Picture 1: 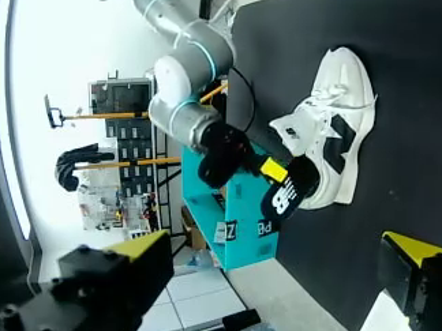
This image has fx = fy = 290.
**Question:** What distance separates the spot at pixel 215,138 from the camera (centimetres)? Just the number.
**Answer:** 53.8

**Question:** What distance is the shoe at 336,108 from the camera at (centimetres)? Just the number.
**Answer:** 42.3

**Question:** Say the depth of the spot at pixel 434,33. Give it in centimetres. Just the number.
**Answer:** 28.3

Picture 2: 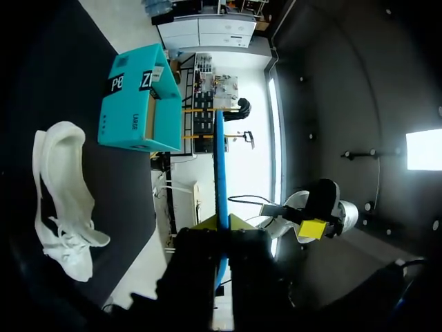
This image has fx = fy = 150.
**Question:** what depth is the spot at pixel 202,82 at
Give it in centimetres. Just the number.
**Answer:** 286.5

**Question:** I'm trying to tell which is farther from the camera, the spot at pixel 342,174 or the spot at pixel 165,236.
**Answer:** spot at pixel 165,236

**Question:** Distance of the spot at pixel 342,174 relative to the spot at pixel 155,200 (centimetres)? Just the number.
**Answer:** 356.1

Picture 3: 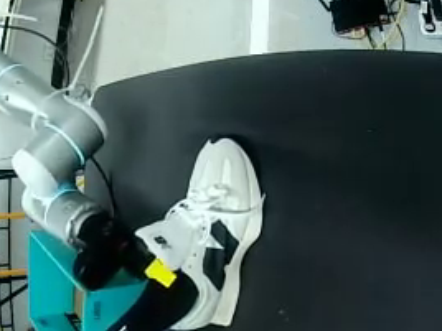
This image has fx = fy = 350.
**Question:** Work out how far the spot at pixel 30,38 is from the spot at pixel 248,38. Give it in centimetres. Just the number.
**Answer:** 248.0

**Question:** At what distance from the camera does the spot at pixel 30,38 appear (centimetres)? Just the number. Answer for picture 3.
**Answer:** 292.5

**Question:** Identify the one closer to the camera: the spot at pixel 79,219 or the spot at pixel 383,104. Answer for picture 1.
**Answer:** spot at pixel 383,104

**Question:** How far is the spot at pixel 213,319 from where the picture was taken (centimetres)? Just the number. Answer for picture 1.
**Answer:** 285.0

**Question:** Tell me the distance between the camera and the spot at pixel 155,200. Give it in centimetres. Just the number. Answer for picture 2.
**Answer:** 240.2

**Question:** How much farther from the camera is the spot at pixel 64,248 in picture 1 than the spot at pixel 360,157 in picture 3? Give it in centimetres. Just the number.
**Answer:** 314.4

